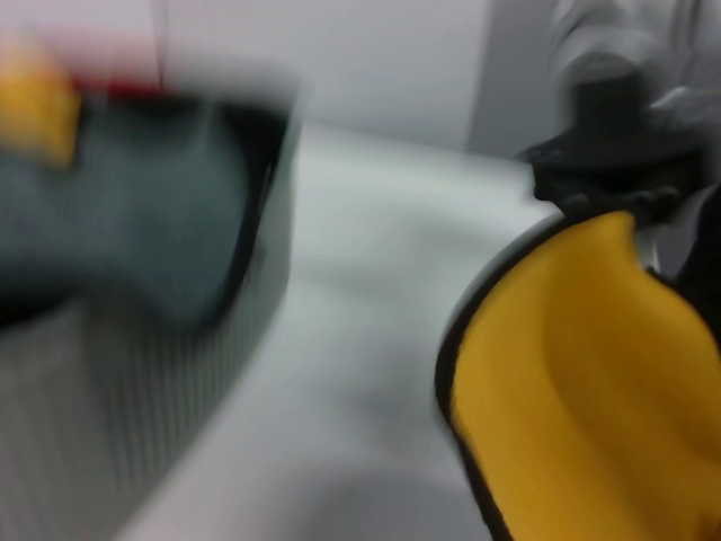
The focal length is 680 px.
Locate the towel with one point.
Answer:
[575,384]

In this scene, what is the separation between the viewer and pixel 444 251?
68.0 cm

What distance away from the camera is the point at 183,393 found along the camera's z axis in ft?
1.31

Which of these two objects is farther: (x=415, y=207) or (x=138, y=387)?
(x=415, y=207)

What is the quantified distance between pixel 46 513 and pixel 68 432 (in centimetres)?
5.3

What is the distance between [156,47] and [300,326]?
1.442 feet

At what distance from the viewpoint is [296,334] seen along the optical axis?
564mm

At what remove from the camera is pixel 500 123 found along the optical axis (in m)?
0.89

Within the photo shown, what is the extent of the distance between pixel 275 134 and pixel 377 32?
40.6 cm

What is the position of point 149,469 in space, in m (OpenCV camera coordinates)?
(-0.114, 0.110, 0.389)

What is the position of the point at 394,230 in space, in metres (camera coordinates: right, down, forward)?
(0.043, -0.044, 0.707)

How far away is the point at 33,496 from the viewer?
1.032 feet

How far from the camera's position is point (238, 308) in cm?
44.1

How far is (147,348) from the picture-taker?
0.34m

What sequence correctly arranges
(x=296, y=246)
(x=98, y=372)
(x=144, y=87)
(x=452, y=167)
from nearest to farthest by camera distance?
(x=98, y=372) → (x=144, y=87) → (x=296, y=246) → (x=452, y=167)

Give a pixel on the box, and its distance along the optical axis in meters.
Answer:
[136, 373], 0.335 meters

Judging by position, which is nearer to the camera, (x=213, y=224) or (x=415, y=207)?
(x=213, y=224)

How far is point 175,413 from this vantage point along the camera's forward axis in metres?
0.40

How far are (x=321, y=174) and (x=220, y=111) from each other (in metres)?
0.34
